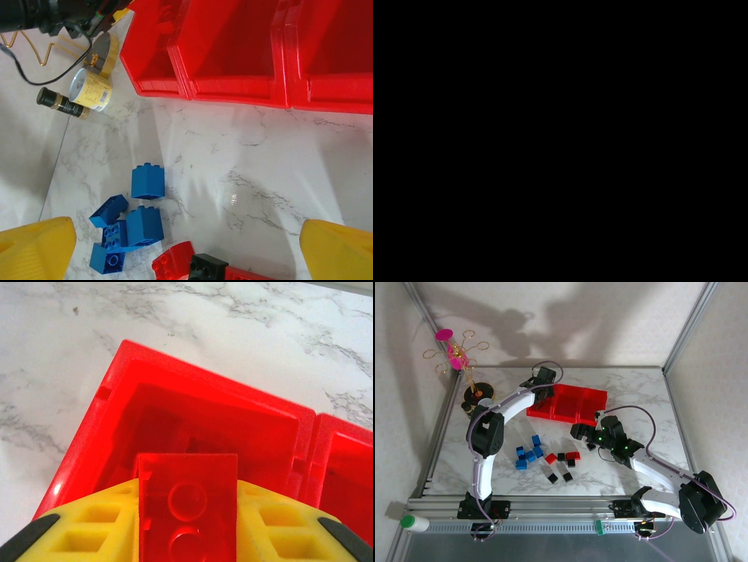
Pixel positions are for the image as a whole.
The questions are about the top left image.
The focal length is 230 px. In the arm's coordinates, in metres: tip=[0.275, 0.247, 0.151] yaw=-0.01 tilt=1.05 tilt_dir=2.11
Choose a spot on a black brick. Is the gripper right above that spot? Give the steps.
Black brick: pixel (207, 269)
Going straight down, the gripper lands at: (301, 236)
Offset right in the image ≈ -0.080 m
Offset up in the image ≈ -0.028 m
Image right, in the arm's axes = (cos(yaw), sin(yaw)) = (cos(-0.01), sin(-0.01)) = (1.000, -0.010)
Image up, in the arm's axes = (-sin(yaw), cos(yaw)) = (0.010, 1.000)
Move = offset right · image right + offset up · image up = -0.080 · (1.000, -0.010) + (-0.028) · (0.010, 1.000) = (-0.080, -0.027) m
Goal = tip + move = (0.275, 0.247) + (-0.080, -0.027) = (0.195, 0.220) m
Length of the move = √((-0.080)² + (-0.027)²) = 0.084 m
Lined up (within 0.02 m)? 0.084 ≥ 0.02, so no
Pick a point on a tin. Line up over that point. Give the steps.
Tin: pixel (92, 87)
Going straight down, the gripper lands at: (301, 236)
Offset right in the image ≈ -0.334 m
Offset up in the image ≈ 0.280 m
Image right, in the arm's axes = (cos(yaw), sin(yaw)) = (cos(-0.01), sin(-0.01)) = (1.000, -0.010)
Image up, in the arm's axes = (-sin(yaw), cos(yaw)) = (0.010, 1.000)
Move = offset right · image right + offset up · image up = -0.334 · (1.000, -0.010) + 0.280 · (0.010, 1.000) = (-0.331, 0.283) m
Goal = tip + move = (0.275, 0.247) + (-0.331, 0.283) = (-0.056, 0.530) m
Length of the move = √((-0.331)² + 0.283²) = 0.435 m
Lined up to begin with (within 0.02 m)? 0.435 ≥ 0.02, so no
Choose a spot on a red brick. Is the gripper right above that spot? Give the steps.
Red brick: pixel (173, 262)
Going straight down, the gripper lands at: (301, 236)
Offset right in the image ≈ -0.125 m
Offset up in the image ≈ -0.025 m
Image right, in the arm's axes = (cos(yaw), sin(yaw)) = (cos(-0.01), sin(-0.01)) = (1.000, -0.010)
Image up, in the arm's axes = (-sin(yaw), cos(yaw)) = (0.010, 1.000)
Move = offset right · image right + offset up · image up = -0.125 · (1.000, -0.010) + (-0.025) · (0.010, 1.000) = (-0.125, -0.024) m
Goal = tip + move = (0.275, 0.247) + (-0.125, -0.024) = (0.150, 0.223) m
Length of the move = √((-0.125)² + (-0.024)²) = 0.127 m
Lined up (within 0.02 m)? 0.127 ≥ 0.02, so no
